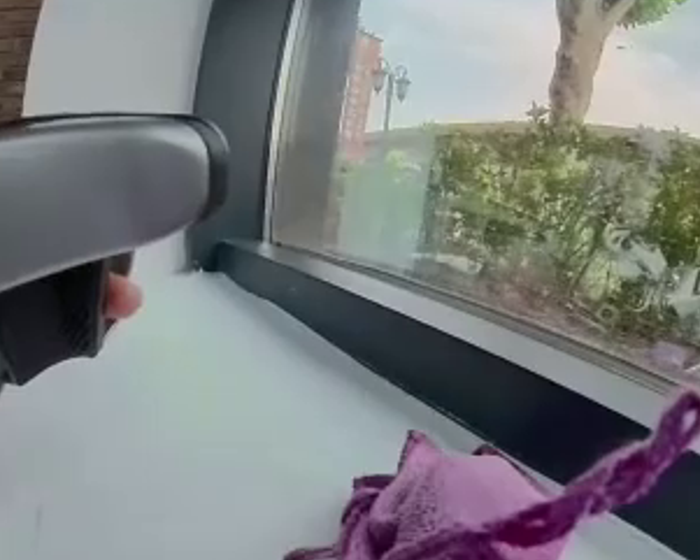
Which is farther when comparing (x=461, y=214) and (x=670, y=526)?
(x=461, y=214)

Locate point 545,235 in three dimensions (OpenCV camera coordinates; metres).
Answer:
(0.145, -0.040, 0.247)

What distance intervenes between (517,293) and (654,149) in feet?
0.471

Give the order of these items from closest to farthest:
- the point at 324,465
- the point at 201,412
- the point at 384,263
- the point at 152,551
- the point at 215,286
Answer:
the point at 152,551, the point at 324,465, the point at 201,412, the point at 384,263, the point at 215,286

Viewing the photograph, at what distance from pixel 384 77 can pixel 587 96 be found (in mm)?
245

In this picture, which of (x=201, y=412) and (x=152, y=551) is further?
(x=201, y=412)

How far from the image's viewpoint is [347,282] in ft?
1.009

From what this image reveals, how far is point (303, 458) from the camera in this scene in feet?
0.530

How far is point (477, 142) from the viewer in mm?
303

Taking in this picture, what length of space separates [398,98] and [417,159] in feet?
0.268

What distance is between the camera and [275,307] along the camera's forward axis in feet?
1.291

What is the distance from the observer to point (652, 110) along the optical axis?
0.182 meters

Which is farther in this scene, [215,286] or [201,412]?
[215,286]

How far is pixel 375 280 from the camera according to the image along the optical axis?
0.332 meters

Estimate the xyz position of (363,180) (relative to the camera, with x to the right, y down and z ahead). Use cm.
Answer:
(1.5, -12.1, 44.0)

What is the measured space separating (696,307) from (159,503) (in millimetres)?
309

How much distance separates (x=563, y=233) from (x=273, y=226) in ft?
1.570

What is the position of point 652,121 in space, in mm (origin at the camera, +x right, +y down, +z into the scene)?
(187, -119, 182)

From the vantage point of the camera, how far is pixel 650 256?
18.1 cm

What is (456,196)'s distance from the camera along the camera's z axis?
32.1 cm

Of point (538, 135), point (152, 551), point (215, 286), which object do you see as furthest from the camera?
point (215, 286)

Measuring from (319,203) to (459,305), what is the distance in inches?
12.40

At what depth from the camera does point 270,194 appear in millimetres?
598
